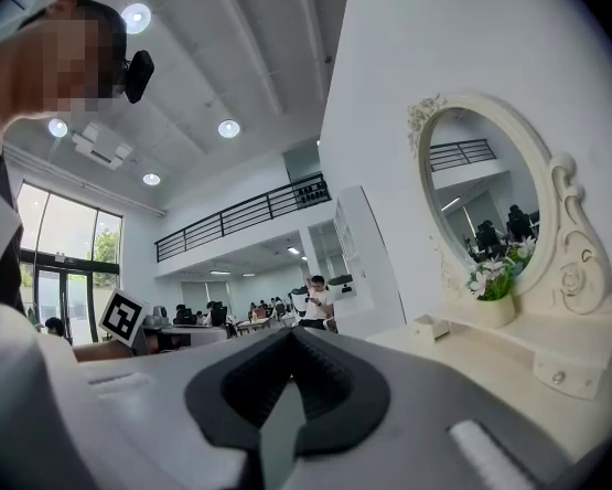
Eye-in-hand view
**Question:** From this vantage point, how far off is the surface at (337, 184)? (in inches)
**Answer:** The surface at (337, 184) sits about 107.9 in away.

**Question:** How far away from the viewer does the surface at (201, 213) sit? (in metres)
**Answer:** About 4.641 m from the camera.

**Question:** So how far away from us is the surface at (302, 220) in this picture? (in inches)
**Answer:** Maybe 158.6 in.

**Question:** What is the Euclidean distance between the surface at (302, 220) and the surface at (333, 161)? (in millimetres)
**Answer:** The distance is about 1832 mm.

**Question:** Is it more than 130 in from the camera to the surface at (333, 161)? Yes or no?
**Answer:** no

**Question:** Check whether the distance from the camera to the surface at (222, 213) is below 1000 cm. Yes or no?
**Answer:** yes

